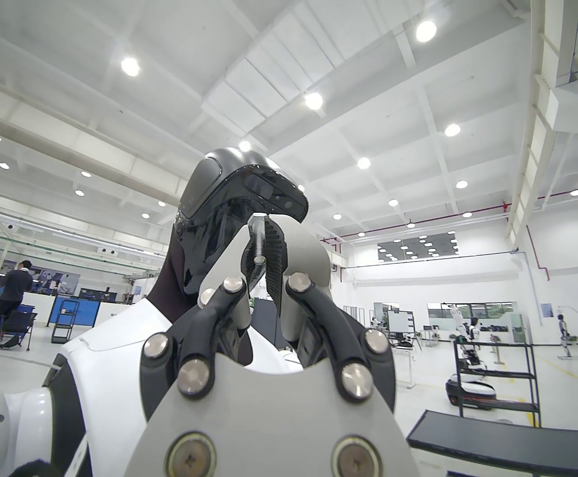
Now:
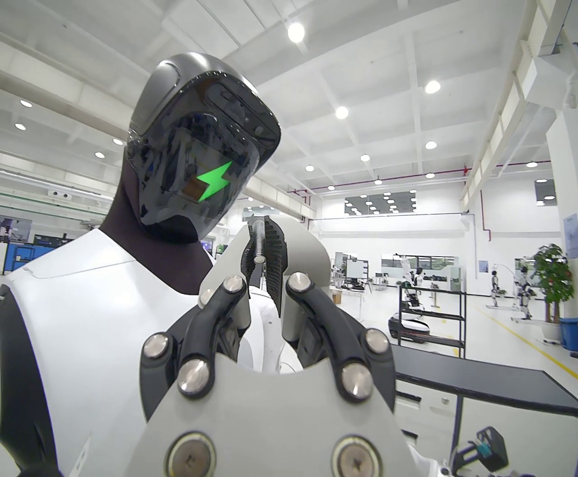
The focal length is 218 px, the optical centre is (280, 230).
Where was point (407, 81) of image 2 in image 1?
[425, 129]
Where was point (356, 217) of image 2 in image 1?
[392, 263]
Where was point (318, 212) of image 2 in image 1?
[350, 259]
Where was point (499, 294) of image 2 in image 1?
[570, 341]
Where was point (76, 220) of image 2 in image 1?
[119, 274]
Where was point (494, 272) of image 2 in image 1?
[560, 316]
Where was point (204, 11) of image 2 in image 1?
[237, 95]
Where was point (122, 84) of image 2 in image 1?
[170, 157]
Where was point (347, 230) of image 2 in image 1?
[383, 277]
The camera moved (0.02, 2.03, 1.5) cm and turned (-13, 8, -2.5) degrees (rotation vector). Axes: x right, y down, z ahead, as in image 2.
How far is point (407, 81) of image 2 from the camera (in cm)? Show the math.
Same point in image 1: (425, 129)
Lens distortion: too large to triangulate
Depth ≈ 352.3 cm
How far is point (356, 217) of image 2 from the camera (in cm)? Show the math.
Same point in image 1: (392, 263)
Lens distortion: small
With the camera's turn undone = (392, 263) rotated by (13, -8, 2.5) degrees = (355, 217)
Disparity in x = 355 − 356 = -1 px, too small to triangulate
Depth ≈ 695.4 cm
